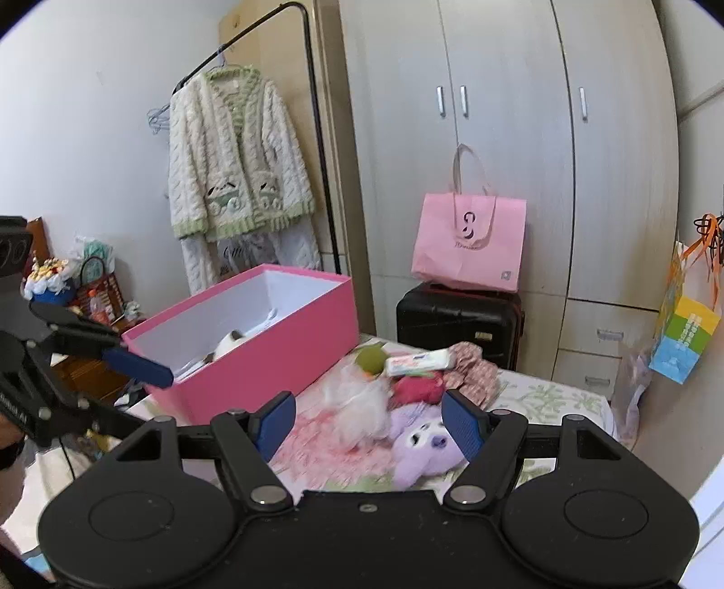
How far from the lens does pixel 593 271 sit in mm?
847

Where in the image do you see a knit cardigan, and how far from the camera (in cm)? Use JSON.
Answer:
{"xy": [235, 154], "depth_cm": 101.8}

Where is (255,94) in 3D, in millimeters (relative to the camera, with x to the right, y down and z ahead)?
(-419, -851, 1007)

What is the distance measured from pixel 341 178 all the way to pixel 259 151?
1.144ft

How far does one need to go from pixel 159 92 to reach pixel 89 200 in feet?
2.07

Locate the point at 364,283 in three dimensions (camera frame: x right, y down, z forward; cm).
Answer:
(-1.2, -17.2, 152.3)

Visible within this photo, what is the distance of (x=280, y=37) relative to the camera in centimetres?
103.9

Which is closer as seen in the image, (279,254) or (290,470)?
(290,470)

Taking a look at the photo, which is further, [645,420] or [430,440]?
[645,420]

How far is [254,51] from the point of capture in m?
1.15

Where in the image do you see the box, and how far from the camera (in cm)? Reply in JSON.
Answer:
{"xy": [272, 363], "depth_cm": 37.9}

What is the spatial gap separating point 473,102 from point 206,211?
0.91 metres

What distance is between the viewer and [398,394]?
0.36m

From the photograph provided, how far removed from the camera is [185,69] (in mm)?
1198

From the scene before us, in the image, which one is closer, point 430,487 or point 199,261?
point 430,487

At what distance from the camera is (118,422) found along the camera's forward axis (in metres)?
0.14

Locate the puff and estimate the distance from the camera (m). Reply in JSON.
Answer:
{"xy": [362, 408], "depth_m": 0.330}

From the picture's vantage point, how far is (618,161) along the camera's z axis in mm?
664

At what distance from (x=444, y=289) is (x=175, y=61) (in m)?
1.75

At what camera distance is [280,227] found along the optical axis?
1.24m

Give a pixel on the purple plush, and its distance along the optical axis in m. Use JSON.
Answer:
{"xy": [426, 444], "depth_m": 0.289}
